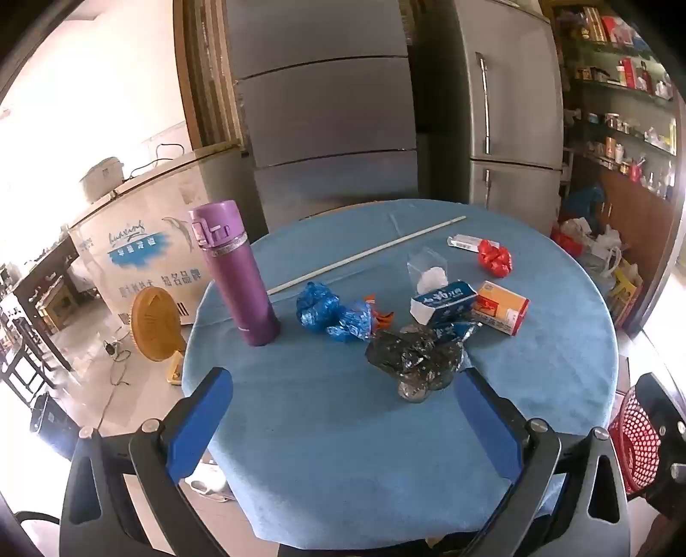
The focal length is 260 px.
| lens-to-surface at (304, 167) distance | 79.5 centimetres |
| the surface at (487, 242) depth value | 45.4 centimetres |
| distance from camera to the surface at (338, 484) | 21.1 centimetres |
